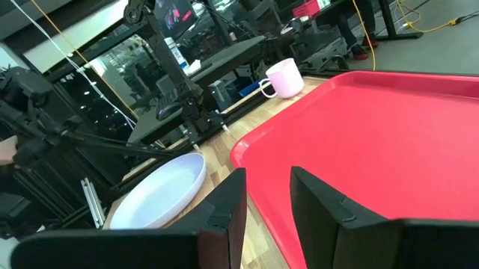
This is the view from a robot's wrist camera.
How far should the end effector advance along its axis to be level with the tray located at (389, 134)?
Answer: 9.6 in.
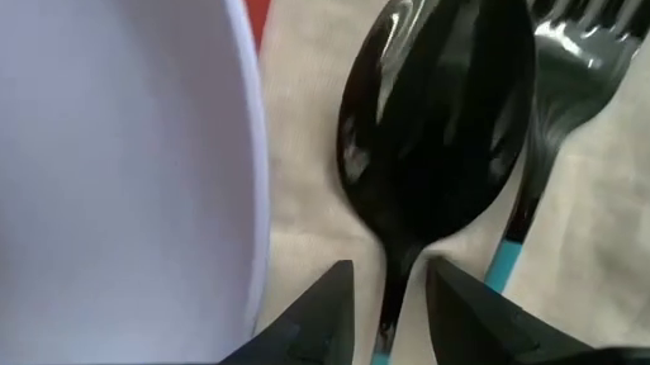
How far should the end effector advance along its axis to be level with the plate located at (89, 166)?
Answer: 0.6 in.
